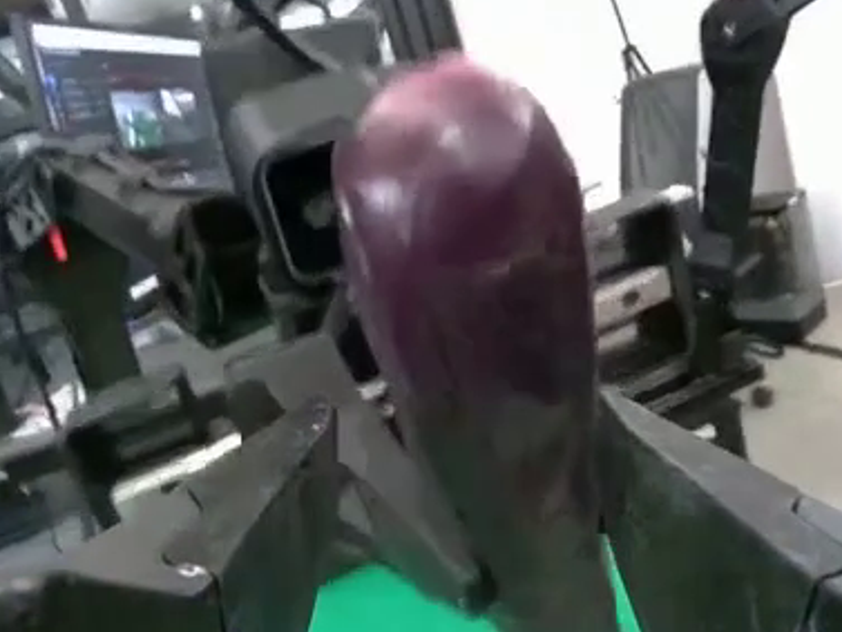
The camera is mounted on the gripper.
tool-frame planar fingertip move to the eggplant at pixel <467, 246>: 0.2 cm left; 2.8 cm up
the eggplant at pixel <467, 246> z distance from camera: 10.2 cm
